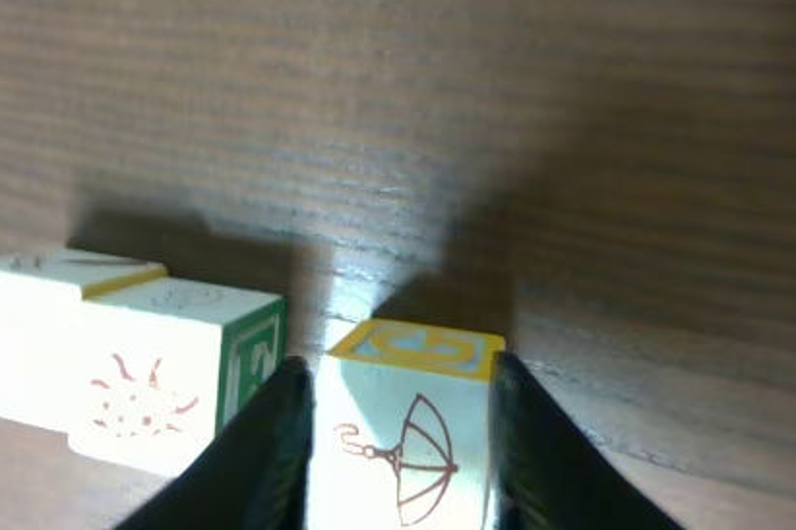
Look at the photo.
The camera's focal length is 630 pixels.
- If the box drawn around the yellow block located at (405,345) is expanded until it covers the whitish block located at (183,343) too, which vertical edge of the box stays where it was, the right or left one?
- Right
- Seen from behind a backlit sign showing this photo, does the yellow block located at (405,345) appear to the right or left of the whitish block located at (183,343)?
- Left
